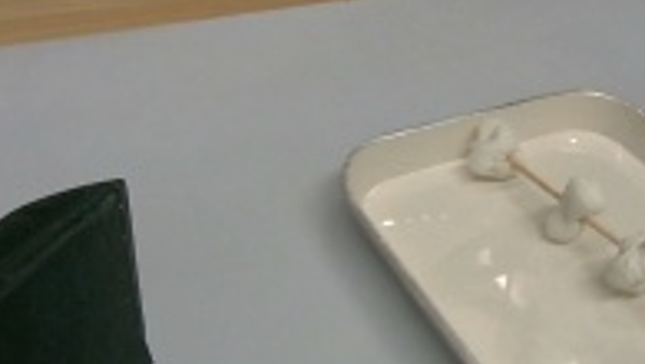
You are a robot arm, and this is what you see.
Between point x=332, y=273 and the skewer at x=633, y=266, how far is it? 10.7 cm
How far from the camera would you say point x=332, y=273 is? 25.5 cm
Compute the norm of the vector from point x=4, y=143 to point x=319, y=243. 13.3 cm
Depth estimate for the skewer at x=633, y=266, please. 24.3 cm
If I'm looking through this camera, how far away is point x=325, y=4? 40.7 cm
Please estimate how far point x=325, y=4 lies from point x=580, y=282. 22.6 cm
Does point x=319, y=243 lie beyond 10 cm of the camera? yep
